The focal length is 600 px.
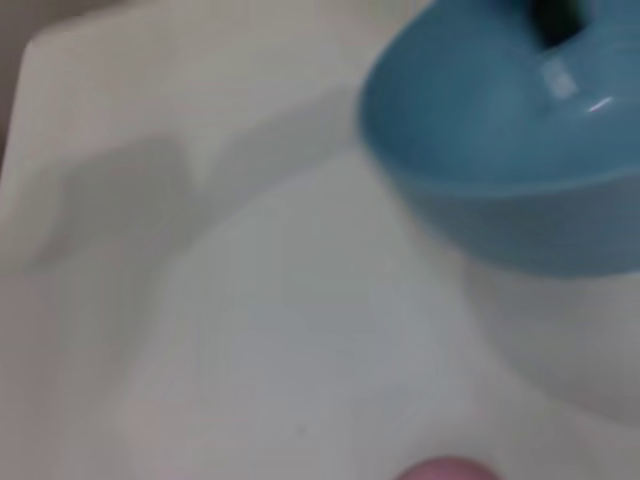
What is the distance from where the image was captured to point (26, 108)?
0.463 metres

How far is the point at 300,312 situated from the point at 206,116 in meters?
0.186

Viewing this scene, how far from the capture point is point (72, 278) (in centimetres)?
33.0

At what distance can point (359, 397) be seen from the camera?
0.251 metres

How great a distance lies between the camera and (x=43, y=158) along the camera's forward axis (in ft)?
1.353

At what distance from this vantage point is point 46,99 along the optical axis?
0.466m

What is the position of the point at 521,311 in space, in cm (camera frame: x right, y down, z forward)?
(8.5, 3.0, 26.5)

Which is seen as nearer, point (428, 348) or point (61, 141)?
point (428, 348)

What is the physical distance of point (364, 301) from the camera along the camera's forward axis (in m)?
0.284

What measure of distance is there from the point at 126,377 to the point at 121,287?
5.7 centimetres

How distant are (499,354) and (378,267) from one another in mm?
72

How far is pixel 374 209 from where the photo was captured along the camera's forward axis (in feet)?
1.059

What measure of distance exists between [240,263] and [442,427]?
0.438ft

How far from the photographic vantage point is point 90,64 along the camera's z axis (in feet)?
1.613

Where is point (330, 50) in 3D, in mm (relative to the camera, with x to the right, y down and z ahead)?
(3, -139, 441)

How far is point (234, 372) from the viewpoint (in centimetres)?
27.1

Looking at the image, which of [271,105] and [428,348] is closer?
[428,348]

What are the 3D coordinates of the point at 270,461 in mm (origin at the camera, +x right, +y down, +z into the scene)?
(-22, 87, 241)

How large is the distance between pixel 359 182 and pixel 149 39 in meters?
0.266

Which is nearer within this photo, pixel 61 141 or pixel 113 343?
pixel 113 343

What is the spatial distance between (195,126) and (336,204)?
0.132 m
